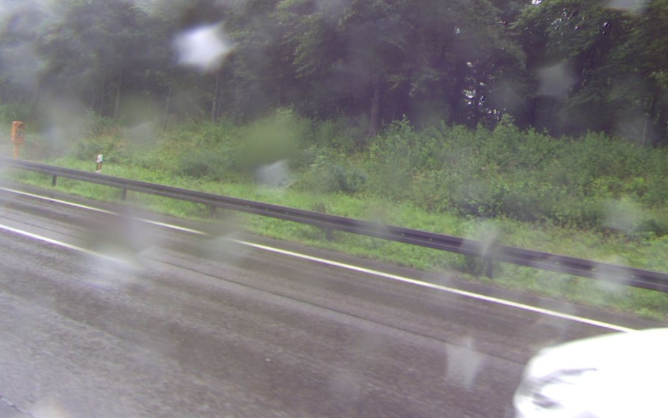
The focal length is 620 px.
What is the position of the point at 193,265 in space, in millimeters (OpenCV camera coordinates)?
(-1957, 772, 9315)

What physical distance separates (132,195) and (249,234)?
7.07 m

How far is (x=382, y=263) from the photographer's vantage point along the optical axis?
12329mm

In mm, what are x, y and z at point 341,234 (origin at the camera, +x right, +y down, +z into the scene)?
(196, 543, 14258)

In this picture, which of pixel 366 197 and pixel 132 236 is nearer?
pixel 132 236

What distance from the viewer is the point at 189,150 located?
23.0 meters

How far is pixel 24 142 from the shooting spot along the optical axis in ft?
89.4

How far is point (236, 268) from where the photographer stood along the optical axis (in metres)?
9.60

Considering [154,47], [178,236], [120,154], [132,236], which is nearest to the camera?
[132,236]

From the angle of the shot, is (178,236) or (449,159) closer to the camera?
(178,236)

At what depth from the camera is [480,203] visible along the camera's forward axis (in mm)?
14849

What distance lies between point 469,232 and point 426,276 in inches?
114

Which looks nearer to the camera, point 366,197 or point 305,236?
point 305,236

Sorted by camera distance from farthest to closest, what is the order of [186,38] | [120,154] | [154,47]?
[154,47] → [186,38] → [120,154]

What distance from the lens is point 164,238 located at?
12.1 metres

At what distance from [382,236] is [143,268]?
18.2ft

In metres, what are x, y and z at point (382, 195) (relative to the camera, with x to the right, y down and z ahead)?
(1.36, -0.37, 17.14)

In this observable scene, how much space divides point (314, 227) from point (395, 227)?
2.53 m

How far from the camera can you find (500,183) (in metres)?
16.8

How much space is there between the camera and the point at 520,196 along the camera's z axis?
14296mm

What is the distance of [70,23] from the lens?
31234 millimetres

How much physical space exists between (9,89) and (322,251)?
131 feet

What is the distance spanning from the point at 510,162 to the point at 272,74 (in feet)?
39.8
